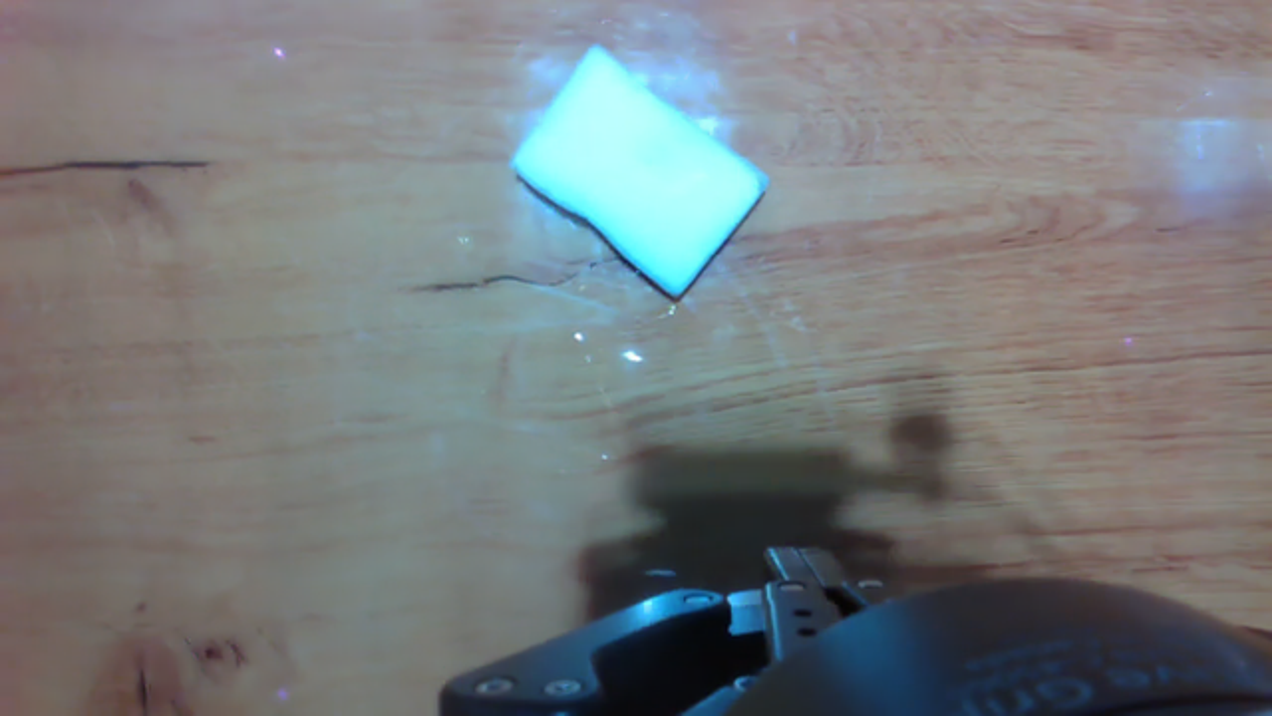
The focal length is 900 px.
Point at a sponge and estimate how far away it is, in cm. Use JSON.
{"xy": [617, 156], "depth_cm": 38.9}
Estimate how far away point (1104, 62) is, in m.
0.415
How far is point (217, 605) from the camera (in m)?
0.432
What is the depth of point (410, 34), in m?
0.411
